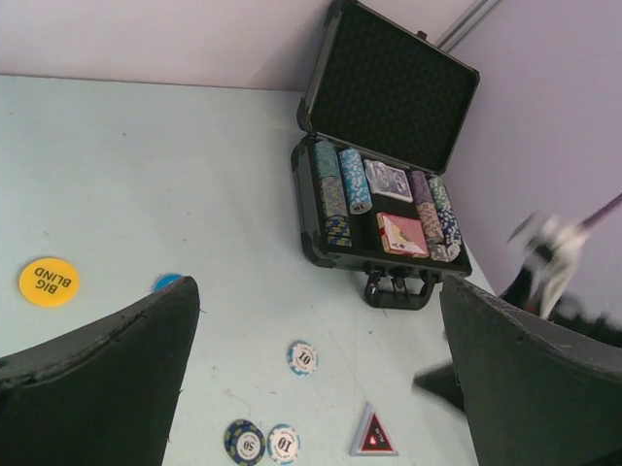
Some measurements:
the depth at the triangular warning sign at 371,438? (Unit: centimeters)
approximately 53 cm
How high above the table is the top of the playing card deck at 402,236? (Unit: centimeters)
approximately 6 cm
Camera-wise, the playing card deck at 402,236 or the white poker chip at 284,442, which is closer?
the white poker chip
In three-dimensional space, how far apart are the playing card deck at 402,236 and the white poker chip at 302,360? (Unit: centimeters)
approximately 26 cm
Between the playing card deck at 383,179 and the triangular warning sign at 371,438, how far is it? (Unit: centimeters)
approximately 40 cm
